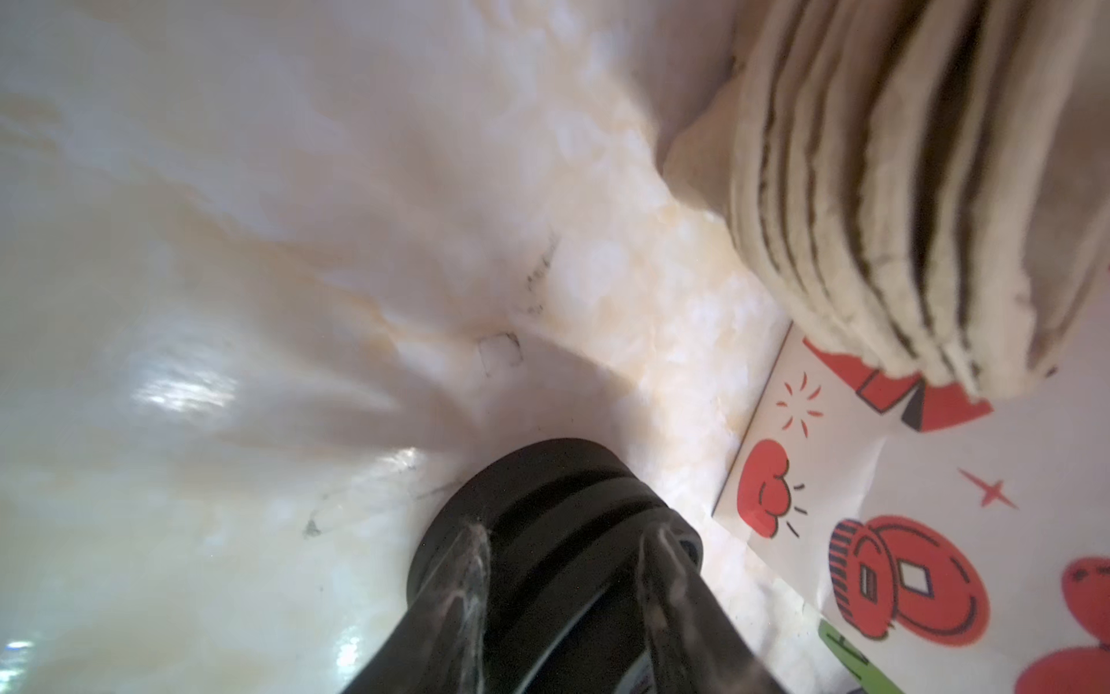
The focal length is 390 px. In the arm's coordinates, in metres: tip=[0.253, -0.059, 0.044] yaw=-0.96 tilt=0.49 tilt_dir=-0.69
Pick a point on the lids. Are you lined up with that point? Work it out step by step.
Lids: at (540, 480)
Spot straight below the gripper: (539, 522)
Error right in the image: about 0.006 m
Error up in the image: about 0.000 m
Image right, in the arm's axes = (cos(yaw), sin(yaw)) = (cos(-0.96), sin(-0.96)) = (0.574, -0.819)
Image up, in the arm's axes = (-sin(yaw), cos(yaw)) = (0.819, 0.574)
Move = error right * image right + error up * image up = 0.006 * (0.574, -0.819) + 0.000 * (0.819, 0.574) = (0.003, -0.005) m
Target = tip + move = (0.253, -0.059) + (0.003, -0.005) = (0.256, -0.064) m
Distance to move = sqrt(0.003^2 + (-0.005)^2) = 0.006 m
Lined up (within 0.02 m)? 0.006 < 0.02, so yes
